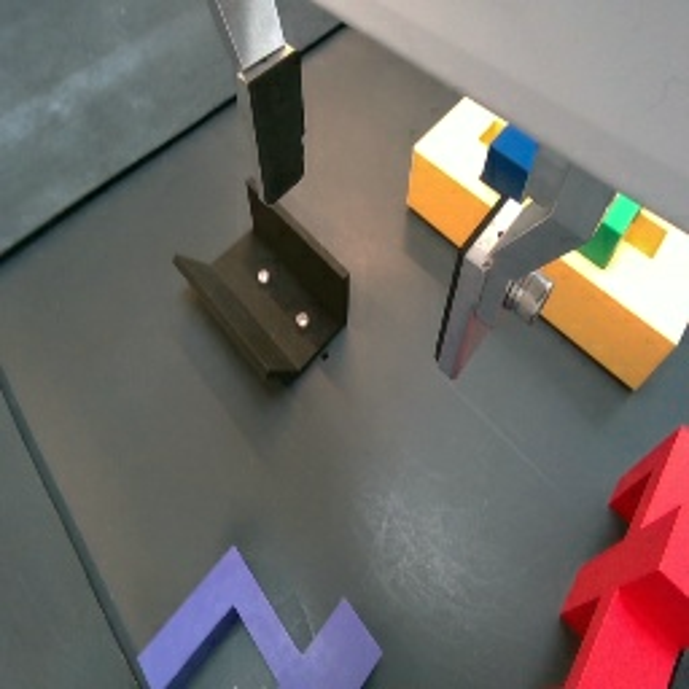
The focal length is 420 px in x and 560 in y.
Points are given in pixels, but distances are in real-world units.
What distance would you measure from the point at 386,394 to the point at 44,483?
25.9cm

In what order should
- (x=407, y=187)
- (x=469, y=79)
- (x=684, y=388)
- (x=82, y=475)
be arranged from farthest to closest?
1. (x=407, y=187)
2. (x=684, y=388)
3. (x=82, y=475)
4. (x=469, y=79)

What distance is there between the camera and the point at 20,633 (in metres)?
0.23

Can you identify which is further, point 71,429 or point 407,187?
point 407,187

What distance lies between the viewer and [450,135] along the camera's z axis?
38.1cm

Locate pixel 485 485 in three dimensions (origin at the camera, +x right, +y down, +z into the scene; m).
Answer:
(0.107, 0.077, 0.301)

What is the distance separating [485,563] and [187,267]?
0.909 ft

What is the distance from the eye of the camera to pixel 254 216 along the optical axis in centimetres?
38.3

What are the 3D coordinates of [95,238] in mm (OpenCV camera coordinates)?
(-234, -77, 405)

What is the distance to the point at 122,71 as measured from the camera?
43.1cm

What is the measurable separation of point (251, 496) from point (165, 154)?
0.31 m

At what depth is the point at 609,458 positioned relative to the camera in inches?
12.16

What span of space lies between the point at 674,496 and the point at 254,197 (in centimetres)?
33.2

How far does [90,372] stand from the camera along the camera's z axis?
34.1cm

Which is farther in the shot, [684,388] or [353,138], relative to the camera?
[353,138]

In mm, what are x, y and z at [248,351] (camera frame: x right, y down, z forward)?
(-64, 4, 305)

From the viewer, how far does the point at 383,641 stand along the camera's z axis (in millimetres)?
259

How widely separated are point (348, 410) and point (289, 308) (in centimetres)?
8.6

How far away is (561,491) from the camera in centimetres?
29.8

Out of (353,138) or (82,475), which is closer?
(82,475)

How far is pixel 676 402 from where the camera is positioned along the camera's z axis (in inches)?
12.89

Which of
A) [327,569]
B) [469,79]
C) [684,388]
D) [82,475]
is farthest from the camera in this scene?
[684,388]

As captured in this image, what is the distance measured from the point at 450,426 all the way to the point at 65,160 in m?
0.41
